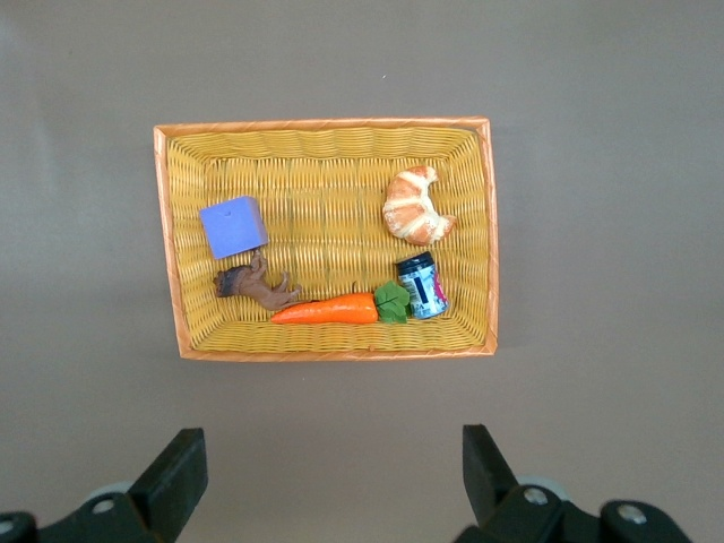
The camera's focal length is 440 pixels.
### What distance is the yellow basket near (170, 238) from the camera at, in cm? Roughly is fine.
From the lens, the yellow basket near (170, 238) is about 51 cm away.

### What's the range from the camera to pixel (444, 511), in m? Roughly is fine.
The distance from the camera to pixel (444, 511) is 0.62 m.

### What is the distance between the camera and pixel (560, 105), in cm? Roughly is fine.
The estimated depth of pixel (560, 105) from the camera is 56 cm.

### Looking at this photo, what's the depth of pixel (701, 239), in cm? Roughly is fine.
Pixel (701, 239) lies at roughly 58 cm from the camera.

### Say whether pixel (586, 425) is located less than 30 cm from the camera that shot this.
no

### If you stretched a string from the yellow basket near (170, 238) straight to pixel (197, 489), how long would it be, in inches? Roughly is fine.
Straight-line distance, the yellow basket near (170, 238) to pixel (197, 489): 16 in.

